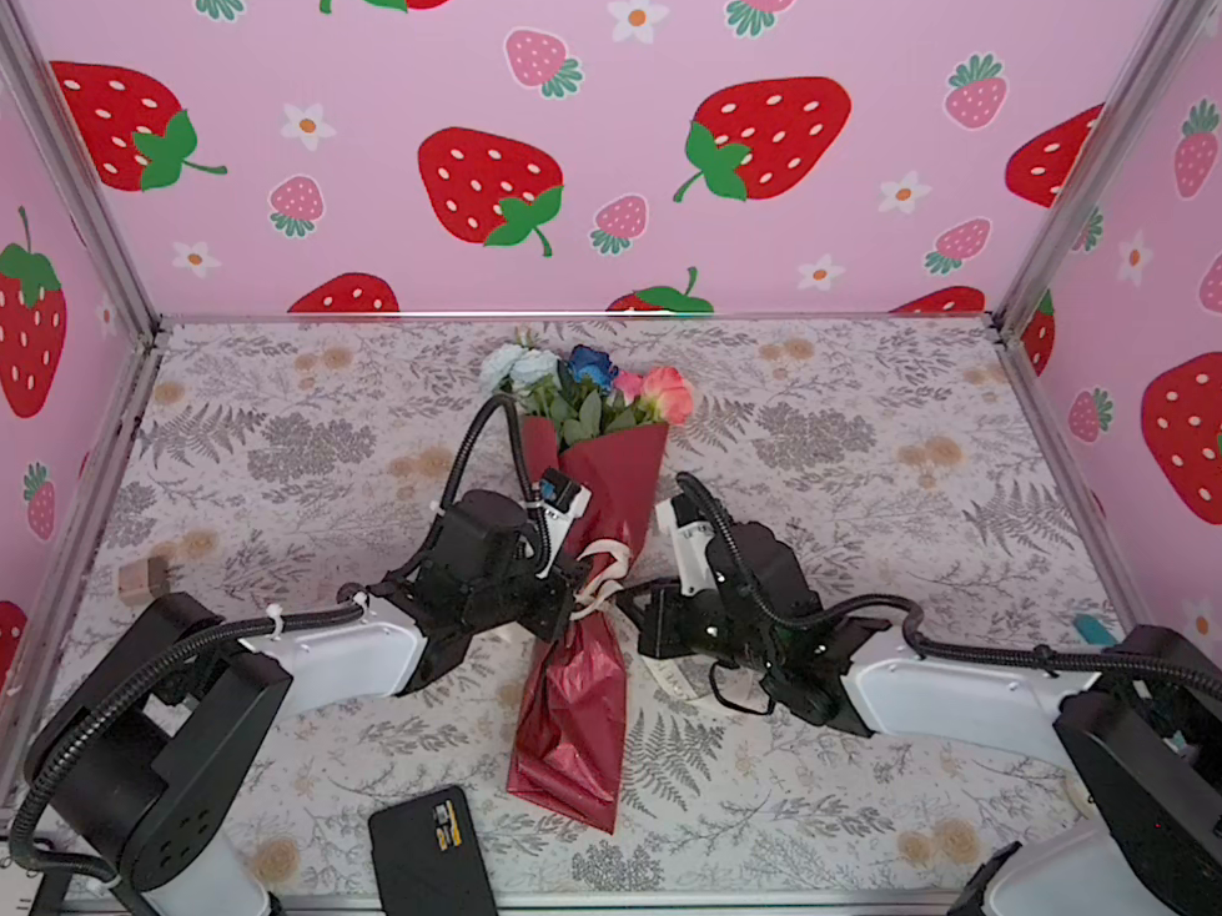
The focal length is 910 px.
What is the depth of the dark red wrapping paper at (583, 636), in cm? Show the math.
Real size ≈ 39.7 cm
Opposite edges: (572, 824), (594, 447)
Size in the image = √((594 − 572)² + (824 − 447)²) = 378 px
Distance from the camera = focal length × real size ÷ size in the image = 910 × 39.7 ÷ 378 = 95.6 cm
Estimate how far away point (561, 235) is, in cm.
118.8
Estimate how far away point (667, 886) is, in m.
0.801
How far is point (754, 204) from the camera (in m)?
1.150
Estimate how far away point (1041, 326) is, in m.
1.231
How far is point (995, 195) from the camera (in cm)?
113.4
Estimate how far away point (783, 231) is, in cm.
116.9
